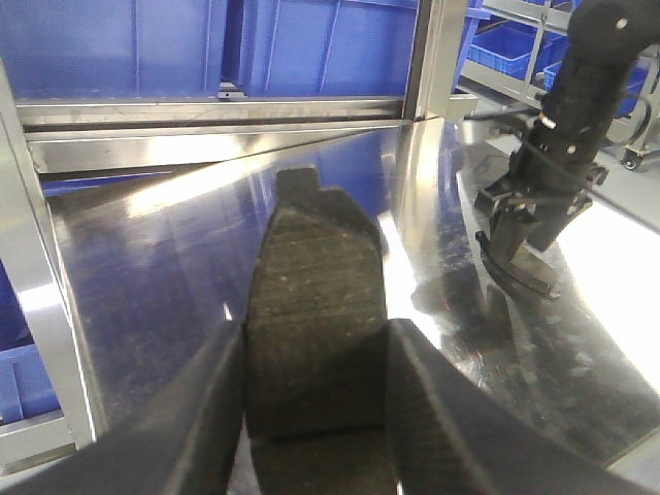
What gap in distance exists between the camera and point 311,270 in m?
0.11

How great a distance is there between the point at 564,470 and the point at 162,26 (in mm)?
733

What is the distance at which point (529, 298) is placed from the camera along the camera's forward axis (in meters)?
0.48

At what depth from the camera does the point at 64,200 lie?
1.961 feet

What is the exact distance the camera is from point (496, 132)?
0.48 metres

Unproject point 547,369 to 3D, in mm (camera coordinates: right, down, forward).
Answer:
(186, 116, 413)

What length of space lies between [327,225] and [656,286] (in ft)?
1.69

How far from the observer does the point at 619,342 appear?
1.441 ft

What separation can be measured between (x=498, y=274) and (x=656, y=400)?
0.17 m

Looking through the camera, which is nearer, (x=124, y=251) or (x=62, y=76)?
(x=124, y=251)

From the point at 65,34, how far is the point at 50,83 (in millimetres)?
66

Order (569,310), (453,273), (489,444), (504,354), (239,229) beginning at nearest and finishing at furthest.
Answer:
(489,444), (504,354), (569,310), (453,273), (239,229)

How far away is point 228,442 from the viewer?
0.311 feet

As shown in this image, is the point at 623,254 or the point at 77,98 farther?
the point at 77,98

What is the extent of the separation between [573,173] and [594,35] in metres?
0.11

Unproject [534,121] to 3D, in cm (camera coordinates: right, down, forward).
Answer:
(20.0, -9.6, 47.1)

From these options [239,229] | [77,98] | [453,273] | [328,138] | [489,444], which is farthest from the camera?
[328,138]

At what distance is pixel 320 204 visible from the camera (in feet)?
0.37

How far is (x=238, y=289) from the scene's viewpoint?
477mm

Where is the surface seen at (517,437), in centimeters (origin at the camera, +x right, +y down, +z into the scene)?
(2.7, 2.8, 6.8)

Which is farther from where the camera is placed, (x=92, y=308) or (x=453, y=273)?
(x=453, y=273)

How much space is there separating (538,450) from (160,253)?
492mm

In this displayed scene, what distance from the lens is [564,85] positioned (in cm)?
41.0
